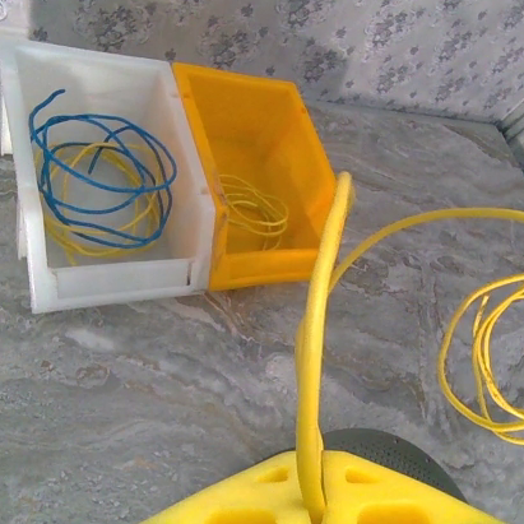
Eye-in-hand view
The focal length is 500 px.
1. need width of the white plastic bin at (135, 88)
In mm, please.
~121 mm
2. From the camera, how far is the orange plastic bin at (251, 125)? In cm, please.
~48.3 cm
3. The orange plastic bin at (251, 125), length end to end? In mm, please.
~183 mm
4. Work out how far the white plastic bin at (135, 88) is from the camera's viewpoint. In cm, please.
~39.3 cm
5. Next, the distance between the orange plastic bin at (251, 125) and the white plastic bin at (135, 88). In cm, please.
~12.1 cm
